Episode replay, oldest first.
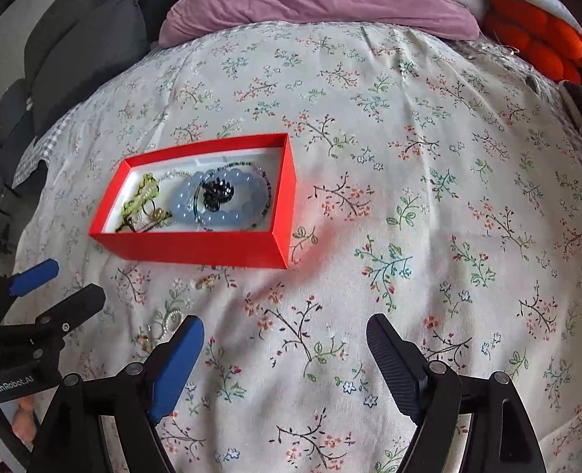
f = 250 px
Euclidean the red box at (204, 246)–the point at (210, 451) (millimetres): 159
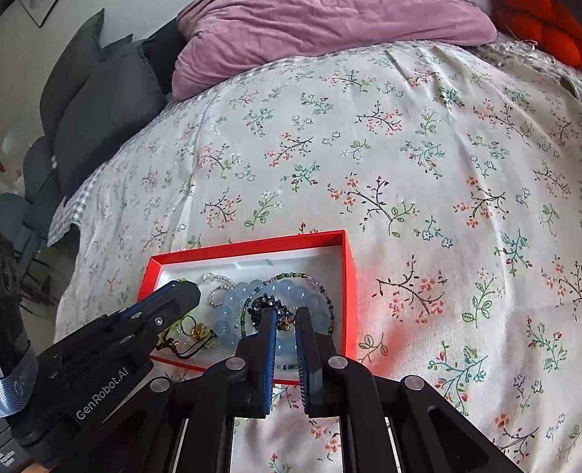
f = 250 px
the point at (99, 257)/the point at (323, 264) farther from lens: point at (99, 257)
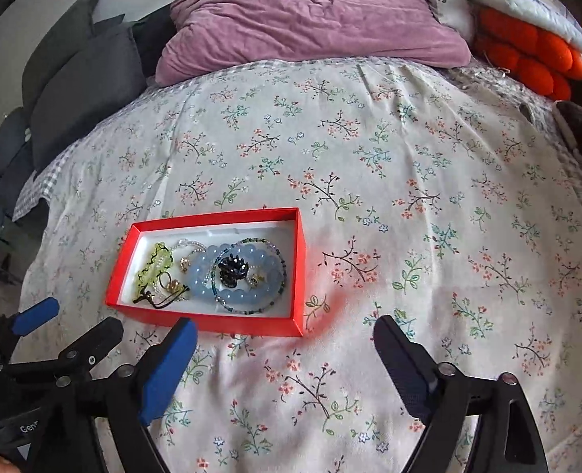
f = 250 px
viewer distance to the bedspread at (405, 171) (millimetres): 262
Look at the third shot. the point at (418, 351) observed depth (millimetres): 71
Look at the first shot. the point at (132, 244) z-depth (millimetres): 176
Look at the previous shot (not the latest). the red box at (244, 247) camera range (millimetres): 178
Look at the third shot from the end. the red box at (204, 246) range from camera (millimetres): 168
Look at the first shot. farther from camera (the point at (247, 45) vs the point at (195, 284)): point at (247, 45)
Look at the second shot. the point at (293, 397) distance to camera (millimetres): 152
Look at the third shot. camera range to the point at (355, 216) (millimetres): 249
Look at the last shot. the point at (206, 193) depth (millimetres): 296
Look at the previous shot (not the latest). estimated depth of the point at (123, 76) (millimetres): 547
